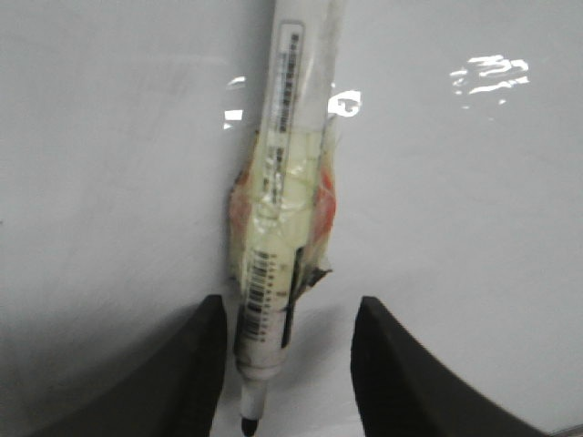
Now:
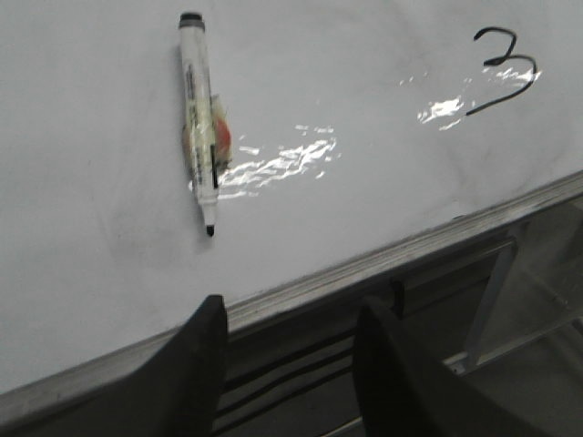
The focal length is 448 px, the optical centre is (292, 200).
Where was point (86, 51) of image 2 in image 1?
out of view
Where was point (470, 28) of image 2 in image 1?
out of view
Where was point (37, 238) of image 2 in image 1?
out of view
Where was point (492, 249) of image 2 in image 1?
out of view
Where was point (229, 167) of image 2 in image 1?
[316, 274]
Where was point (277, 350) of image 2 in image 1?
out of view
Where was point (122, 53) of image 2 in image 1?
out of view
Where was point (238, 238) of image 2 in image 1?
[300, 414]
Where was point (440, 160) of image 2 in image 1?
out of view
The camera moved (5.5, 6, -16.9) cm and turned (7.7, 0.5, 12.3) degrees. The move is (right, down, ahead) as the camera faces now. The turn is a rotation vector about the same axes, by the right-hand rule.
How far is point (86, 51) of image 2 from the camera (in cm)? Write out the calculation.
Same point in image 1: out of view, so can't triangulate
Depth: about 27.3 cm
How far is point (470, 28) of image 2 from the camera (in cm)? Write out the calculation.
Same point in image 1: out of view, so can't triangulate
Depth: about 34.0 cm
